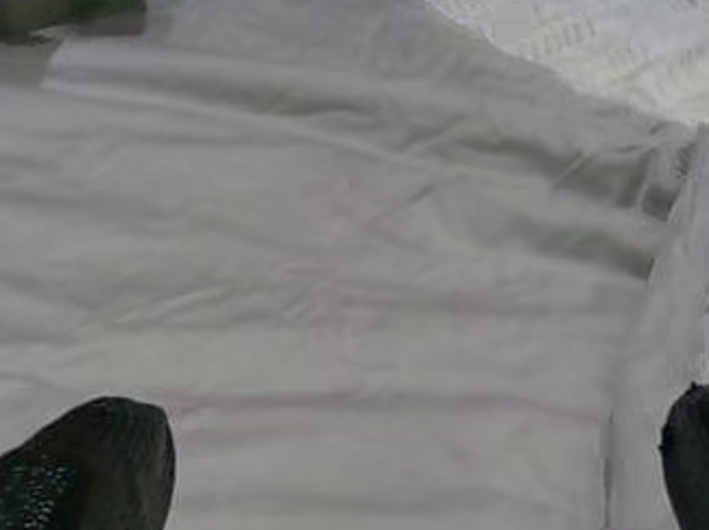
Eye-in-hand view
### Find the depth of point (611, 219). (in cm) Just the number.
58.9

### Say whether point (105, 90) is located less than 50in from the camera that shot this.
Yes.

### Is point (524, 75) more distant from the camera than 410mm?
Yes.

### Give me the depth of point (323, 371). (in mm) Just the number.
504

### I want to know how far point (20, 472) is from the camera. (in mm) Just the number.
75

